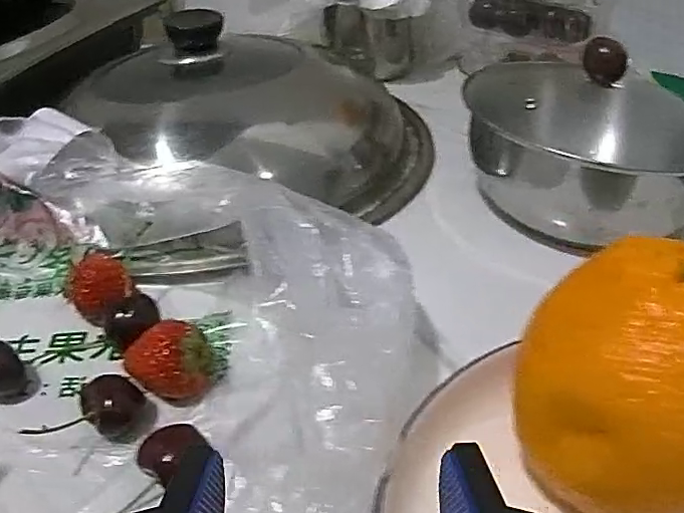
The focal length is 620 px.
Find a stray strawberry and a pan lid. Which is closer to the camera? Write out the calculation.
Stray strawberry: pixel (175, 361), depth ~ 24.3 cm
Pan lid: pixel (627, 121), depth ~ 34.9 cm
Compare the depths: 24.3 < 34.9
Answer: stray strawberry
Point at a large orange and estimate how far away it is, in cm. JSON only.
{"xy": [643, 390], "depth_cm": 15.2}
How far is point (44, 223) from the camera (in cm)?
31.2
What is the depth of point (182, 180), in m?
0.28
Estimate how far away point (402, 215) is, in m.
0.37
